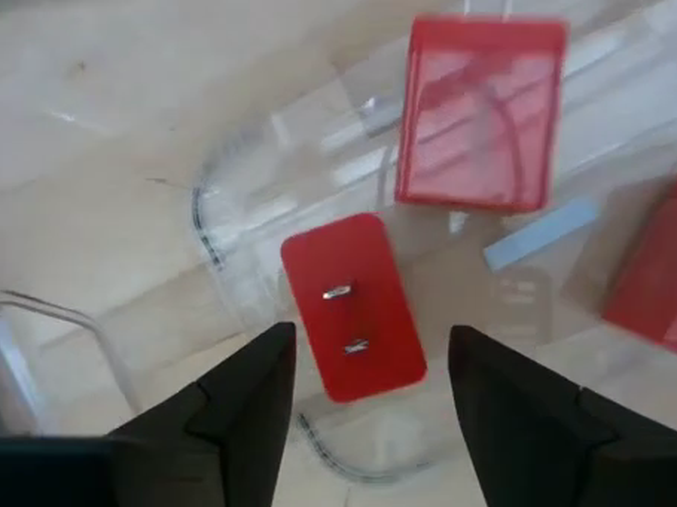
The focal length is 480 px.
> Tell me how far into the scene the spot at 523,103 sits, measured from the camera.
The spot at 523,103 sits about 14.3 cm away.
> From the spot at 523,103, how far is the spot at 369,327?
It's about 8.1 cm.
> Please determine whether the spot at 558,472 is closer to the camera than the spot at 369,327.
yes
> how about the spot at 436,127, is it farther than 10 cm from the camera
yes
